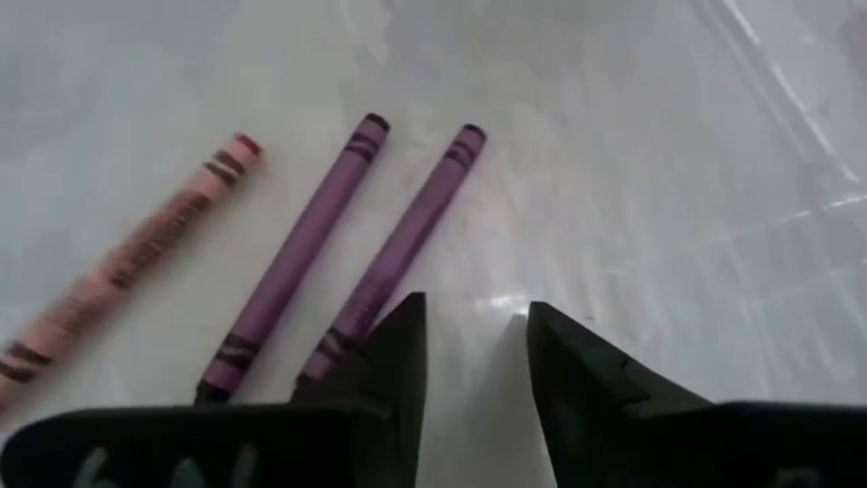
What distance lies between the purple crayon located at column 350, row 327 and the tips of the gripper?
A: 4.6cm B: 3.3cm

B

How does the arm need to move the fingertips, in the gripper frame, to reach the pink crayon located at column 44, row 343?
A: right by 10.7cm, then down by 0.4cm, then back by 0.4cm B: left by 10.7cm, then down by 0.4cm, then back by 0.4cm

B

